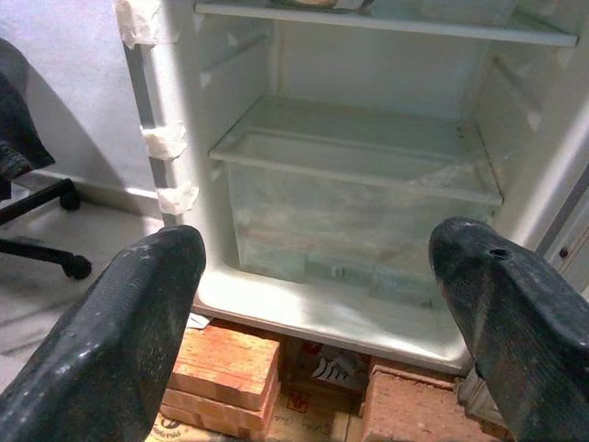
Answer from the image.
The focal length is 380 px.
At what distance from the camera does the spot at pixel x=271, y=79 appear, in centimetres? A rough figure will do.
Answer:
I'd estimate 69cm.
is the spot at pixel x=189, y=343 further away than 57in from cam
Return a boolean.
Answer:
False
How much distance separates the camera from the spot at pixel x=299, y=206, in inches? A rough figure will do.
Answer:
Estimated at 21in.
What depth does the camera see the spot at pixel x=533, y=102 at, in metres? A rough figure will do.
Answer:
0.41m or so.
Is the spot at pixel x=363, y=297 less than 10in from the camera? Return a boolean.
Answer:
False
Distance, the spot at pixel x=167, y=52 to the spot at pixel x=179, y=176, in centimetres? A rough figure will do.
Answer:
Roughly 14cm.
